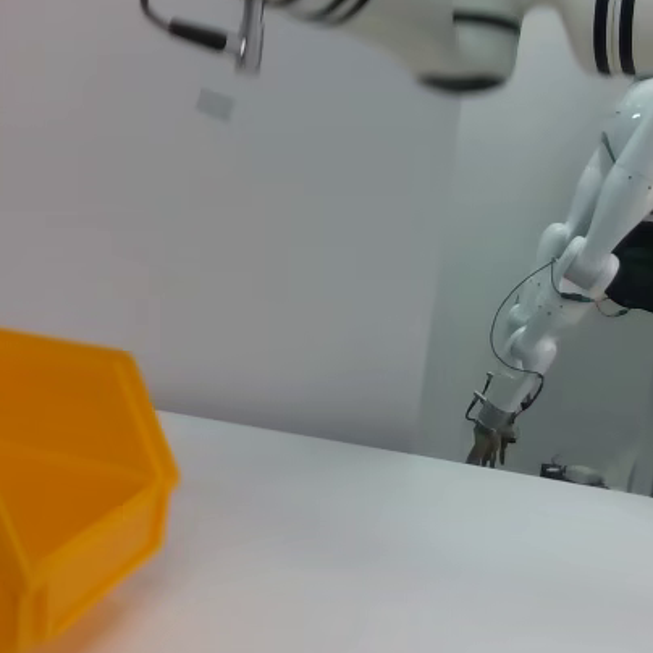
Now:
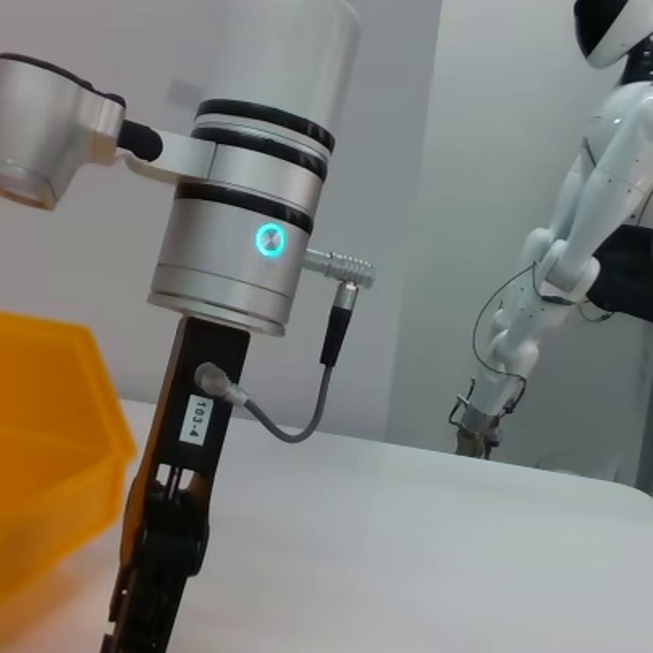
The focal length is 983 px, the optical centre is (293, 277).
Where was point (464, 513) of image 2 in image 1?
[498, 530]
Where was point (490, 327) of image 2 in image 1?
[507, 323]
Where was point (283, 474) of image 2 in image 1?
[316, 489]
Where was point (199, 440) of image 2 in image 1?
moved
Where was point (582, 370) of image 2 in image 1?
[599, 366]
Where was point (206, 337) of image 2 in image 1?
moved
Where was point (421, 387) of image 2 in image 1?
[437, 382]
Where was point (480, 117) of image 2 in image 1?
[497, 111]
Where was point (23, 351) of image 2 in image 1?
[65, 377]
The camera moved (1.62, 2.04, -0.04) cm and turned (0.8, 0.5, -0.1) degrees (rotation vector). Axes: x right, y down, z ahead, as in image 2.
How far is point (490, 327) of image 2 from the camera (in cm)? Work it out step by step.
In image 1: (507, 323)
Lens distortion: small
With the camera's turn undone = (507, 323) rotated by (-0.8, -0.5, 0.1) degrees = (498, 337)
Parallax in y = 337 - 327 = 10 px
Pixels from centre = 337 - 277 = 60 px
Depth = (focal length × move down - pixels from centre × move ahead) / parallax = (983 × 2.04 - 60 × (-0.04)) / 10 = (2005.32 - (-2.4)) / 10 = 2007.72 / 10 = 200.8 cm
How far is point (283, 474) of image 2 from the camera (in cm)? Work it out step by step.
In image 1: (316, 489)
Lens distortion: small
With the camera's turn undone = (316, 489) rotated by (-0.8, -0.5, 0.1) degrees = (307, 503)
Parallax in y = 503 - 474 = 29 px
Pixels from centre = 503 - 277 = 226 px
Depth = (focal length × move down - pixels from centre × move ahead) / parallax = (983 × 2.04 - 226 × (-0.04)) / 29 = (2005.32 - (-9.04)) / 29 = 2014.36 / 29 = 69.5 cm
